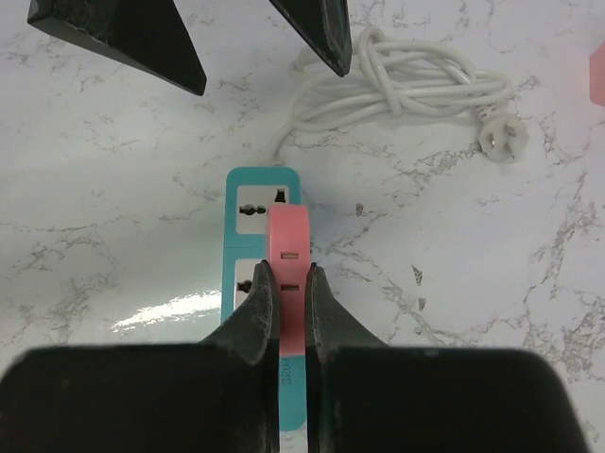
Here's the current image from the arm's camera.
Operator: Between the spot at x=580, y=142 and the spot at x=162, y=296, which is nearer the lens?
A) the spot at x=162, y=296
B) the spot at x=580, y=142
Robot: A)
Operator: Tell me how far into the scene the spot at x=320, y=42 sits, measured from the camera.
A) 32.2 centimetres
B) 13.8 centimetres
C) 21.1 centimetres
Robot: B)
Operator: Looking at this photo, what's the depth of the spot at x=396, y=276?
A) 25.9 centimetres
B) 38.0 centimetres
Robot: A)
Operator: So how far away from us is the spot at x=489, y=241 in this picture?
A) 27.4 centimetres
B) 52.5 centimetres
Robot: A)
